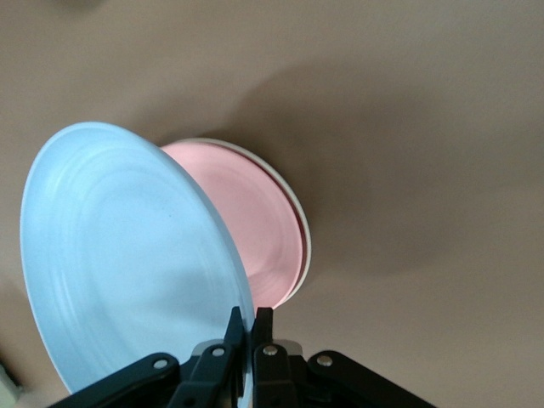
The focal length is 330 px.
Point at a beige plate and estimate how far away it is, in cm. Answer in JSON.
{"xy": [304, 242], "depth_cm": 29.8}
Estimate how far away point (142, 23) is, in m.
0.296
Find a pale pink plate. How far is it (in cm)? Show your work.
Pixel: (255, 226)
Endpoints: (209, 139), (297, 289)
Size in pixels = √((297 − 209)² + (289 − 139)²) = 174 px
Actual size ≈ 16.4 cm
Depth = focal length × actual size / size in pixels = 330 × 16.4 / 174 = 31.1 cm
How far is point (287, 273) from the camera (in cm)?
31.4
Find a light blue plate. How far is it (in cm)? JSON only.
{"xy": [119, 255], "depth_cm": 21.3}
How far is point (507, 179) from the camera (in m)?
0.257
